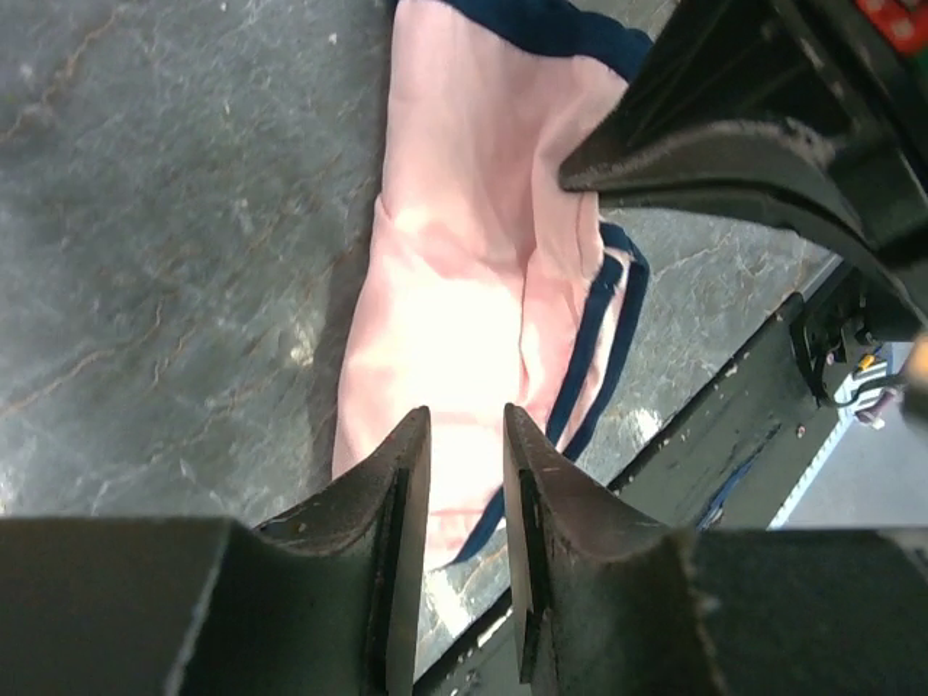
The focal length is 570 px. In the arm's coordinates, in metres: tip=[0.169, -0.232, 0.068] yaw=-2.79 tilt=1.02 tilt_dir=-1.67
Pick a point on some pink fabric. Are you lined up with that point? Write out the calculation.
Pink fabric: at (487, 254)
Spot straight below the gripper: (380, 405)
Error right in the picture ≈ 0.042 m
Error up in the picture ≈ 0.054 m
Picture right, in the arm's axes = (cos(yaw), sin(yaw)) = (cos(-2.79), sin(-2.79)) = (-0.939, -0.344)
Picture up, in the arm's axes = (-sin(yaw), cos(yaw)) = (0.344, -0.939)
Move = error right · picture right + error up · picture up = 0.042 · (-0.939, -0.344) + 0.054 · (0.344, -0.939) = (-0.021, -0.065) m
Target = tip + move = (0.169, -0.232) + (-0.021, -0.065) = (0.148, -0.297) m
Distance to move = √((-0.021)² + (-0.065)²) = 0.068 m
Lined up (within 0.02 m)? 0.068 ≥ 0.02, so no
